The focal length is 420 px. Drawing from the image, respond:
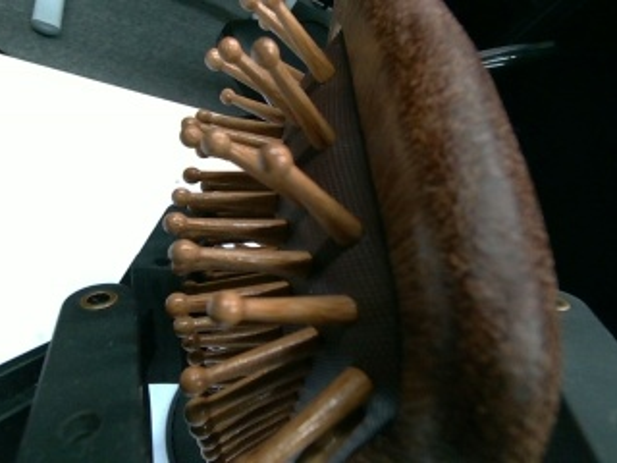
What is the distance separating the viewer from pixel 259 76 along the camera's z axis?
8.4cm

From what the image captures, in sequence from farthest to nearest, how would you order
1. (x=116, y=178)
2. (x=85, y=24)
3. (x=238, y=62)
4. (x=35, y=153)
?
(x=85, y=24) → (x=116, y=178) → (x=35, y=153) → (x=238, y=62)

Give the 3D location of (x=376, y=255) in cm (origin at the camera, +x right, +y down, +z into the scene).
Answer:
(1.0, 0.4, 6.5)

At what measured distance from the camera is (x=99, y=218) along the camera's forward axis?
0.796 feet

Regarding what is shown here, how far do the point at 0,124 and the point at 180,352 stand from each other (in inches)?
9.17

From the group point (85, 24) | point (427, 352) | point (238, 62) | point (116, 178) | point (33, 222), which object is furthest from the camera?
point (85, 24)

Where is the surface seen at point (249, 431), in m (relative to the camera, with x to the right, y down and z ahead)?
(-0.012, 0.039, 0.081)

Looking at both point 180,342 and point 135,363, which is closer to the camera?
point 135,363

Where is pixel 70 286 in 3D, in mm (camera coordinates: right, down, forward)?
(-129, 30, 214)

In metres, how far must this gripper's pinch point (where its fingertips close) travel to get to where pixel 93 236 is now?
0.177

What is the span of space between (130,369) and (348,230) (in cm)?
4.1

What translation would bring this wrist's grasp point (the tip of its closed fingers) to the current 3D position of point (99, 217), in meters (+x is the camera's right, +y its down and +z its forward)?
(-0.128, -0.015, 0.130)

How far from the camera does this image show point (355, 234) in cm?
6.8

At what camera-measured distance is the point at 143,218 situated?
0.262m

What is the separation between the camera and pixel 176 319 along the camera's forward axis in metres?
0.080

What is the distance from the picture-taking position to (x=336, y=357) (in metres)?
0.071

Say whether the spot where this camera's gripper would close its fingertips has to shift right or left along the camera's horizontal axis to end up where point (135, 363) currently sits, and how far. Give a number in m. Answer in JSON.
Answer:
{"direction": "left", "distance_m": 0.028}

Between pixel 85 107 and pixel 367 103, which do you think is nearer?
pixel 367 103

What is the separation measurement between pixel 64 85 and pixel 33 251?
0.435 ft

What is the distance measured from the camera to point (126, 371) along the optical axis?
6.2 centimetres

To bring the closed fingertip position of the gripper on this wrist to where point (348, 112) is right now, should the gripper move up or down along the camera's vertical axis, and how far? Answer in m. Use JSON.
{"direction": "up", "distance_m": 0.027}

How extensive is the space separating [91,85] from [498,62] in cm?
54.0

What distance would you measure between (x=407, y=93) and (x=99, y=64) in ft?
4.291

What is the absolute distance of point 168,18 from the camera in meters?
1.400

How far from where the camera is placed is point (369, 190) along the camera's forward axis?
0.067 m

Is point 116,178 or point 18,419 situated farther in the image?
point 116,178

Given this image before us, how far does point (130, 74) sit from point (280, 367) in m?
1.310
